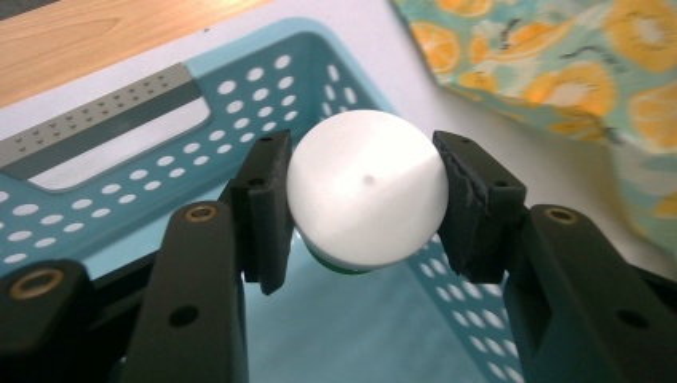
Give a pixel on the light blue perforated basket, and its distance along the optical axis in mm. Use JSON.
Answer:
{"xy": [102, 198], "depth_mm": 177}

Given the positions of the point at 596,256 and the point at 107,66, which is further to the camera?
the point at 107,66

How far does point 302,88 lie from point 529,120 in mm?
137

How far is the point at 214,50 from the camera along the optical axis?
0.505ft

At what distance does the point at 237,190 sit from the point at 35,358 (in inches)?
1.60

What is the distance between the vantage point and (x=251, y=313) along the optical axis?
195 millimetres

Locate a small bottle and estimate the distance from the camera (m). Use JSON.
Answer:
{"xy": [364, 198], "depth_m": 0.079}

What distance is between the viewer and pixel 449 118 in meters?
0.247

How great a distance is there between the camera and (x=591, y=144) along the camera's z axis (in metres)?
0.249

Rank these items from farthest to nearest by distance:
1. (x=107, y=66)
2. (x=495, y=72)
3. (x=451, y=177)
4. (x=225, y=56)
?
1. (x=107, y=66)
2. (x=495, y=72)
3. (x=225, y=56)
4. (x=451, y=177)

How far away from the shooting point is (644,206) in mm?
196

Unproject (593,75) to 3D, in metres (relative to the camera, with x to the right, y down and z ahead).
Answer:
(0.131, -0.060, 0.177)

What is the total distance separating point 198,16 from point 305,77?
0.158m

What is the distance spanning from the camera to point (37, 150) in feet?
0.443

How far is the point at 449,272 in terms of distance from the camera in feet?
0.545

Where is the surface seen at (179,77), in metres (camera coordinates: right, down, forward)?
(-0.068, -0.049, 0.148)

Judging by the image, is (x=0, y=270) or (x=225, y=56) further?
(x=0, y=270)

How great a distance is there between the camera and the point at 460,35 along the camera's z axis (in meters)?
0.261

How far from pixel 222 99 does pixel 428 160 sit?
0.393 feet
